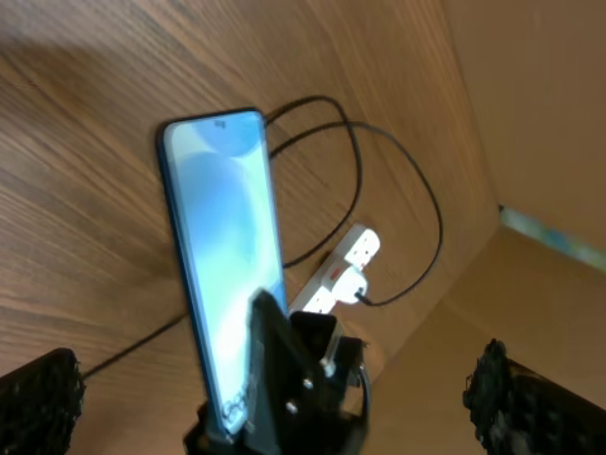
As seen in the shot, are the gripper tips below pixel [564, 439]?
No.
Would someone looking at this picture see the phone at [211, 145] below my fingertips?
No.
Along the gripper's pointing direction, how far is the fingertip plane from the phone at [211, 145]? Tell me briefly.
Approx. 3.8 inches.
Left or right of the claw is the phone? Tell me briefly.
Easy: left.
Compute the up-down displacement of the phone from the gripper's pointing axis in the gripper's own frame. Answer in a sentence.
I'd say 1.1 inches up.
